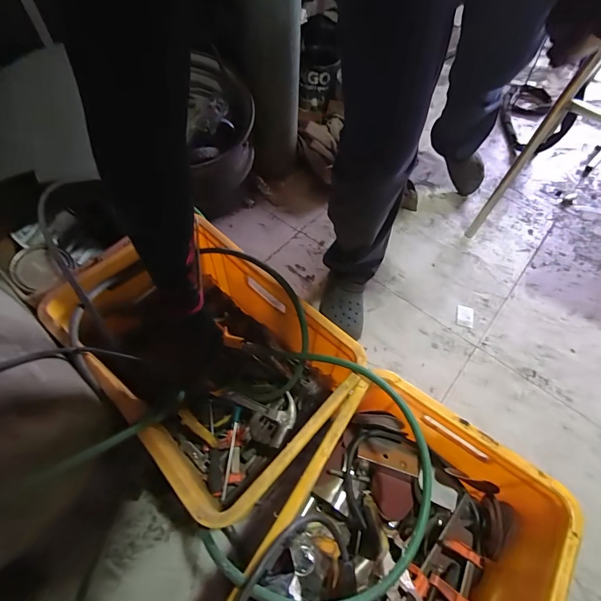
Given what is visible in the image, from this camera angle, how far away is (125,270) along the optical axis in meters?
0.743

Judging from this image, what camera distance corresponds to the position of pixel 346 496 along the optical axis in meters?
0.662

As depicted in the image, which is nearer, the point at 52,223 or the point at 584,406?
the point at 52,223

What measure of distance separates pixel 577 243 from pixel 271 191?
1.036 m

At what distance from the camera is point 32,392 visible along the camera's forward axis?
0.434m

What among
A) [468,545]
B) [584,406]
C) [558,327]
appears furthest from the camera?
[558,327]

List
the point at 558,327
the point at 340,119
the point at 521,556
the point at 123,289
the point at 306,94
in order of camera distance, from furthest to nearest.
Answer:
1. the point at 306,94
2. the point at 340,119
3. the point at 558,327
4. the point at 123,289
5. the point at 521,556

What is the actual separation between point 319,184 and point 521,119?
98.3cm

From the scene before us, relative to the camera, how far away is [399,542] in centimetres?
58.5

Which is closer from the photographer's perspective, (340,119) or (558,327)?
(558,327)

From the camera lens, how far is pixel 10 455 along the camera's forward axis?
0.413 m

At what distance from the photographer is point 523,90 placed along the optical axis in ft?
5.276

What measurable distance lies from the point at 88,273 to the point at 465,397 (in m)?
0.876

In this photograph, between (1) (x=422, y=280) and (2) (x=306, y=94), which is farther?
(2) (x=306, y=94)

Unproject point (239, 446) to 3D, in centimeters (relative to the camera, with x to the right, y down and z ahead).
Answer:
(-12.4, 29.4, 70.5)

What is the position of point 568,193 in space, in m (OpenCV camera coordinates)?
(0.981, -0.390, 1.276)

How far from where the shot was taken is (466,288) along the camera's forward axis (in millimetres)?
1035

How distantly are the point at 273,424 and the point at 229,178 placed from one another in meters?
0.708

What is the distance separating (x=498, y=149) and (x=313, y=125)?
2.623 ft

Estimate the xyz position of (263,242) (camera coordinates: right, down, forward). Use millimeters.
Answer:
(-119, -183, 1108)

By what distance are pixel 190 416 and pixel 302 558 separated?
1.059 ft

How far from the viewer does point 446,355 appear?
2.990ft

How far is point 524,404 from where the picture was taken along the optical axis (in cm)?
85.3
